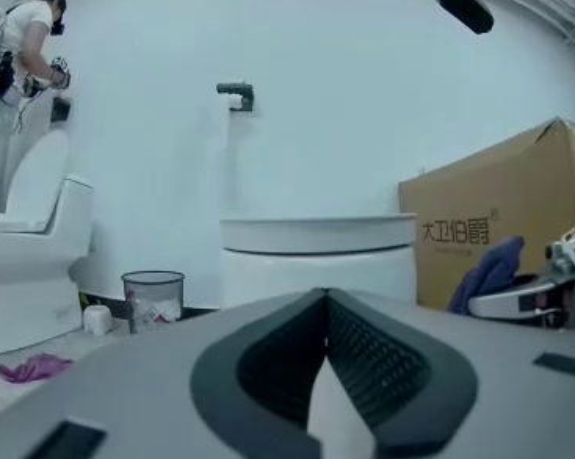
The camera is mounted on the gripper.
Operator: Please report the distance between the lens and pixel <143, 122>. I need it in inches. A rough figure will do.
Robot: Depth: 40 in.
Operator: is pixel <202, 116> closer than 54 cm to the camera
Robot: no
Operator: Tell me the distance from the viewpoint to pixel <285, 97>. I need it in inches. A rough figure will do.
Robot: It's 41 in away.
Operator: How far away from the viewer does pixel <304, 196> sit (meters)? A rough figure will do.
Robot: 1.05 m.
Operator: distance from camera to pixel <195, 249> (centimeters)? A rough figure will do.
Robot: It's 105 cm away.
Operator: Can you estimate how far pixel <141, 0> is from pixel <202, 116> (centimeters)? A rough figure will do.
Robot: It comes to 109 cm.
